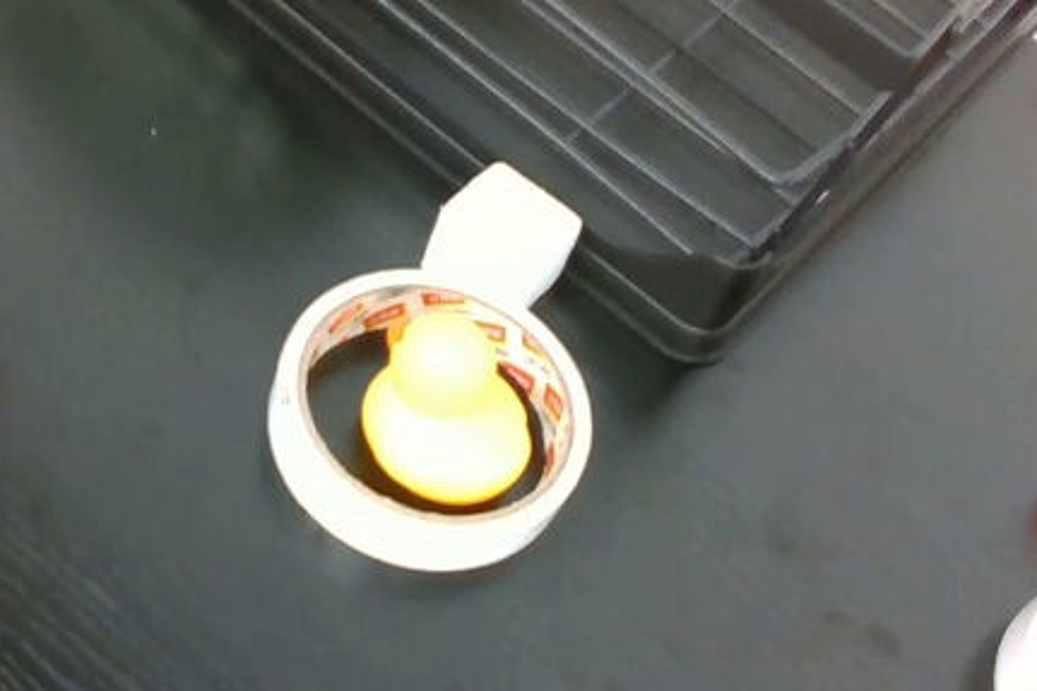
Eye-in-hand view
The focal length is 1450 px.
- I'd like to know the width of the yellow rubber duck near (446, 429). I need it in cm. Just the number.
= 4.3
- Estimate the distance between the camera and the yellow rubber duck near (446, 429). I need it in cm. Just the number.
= 41.0
